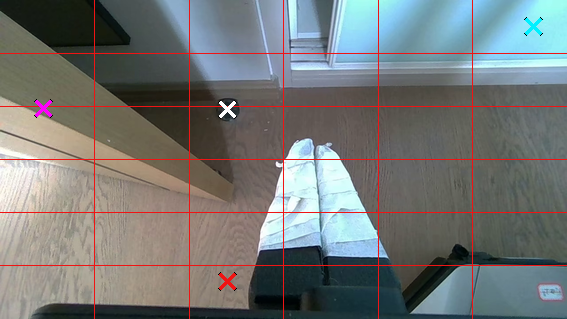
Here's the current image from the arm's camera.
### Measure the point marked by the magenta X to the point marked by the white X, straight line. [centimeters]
They're about 58.1 centimeters apart.

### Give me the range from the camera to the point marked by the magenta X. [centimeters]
I'd estimate 19.0 centimeters.

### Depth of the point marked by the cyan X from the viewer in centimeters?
Close to 56.7 centimeters.

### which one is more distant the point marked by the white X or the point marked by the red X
That's the point marked by the white X.

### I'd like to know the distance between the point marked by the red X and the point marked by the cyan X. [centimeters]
Best guess: 83.0 centimeters.

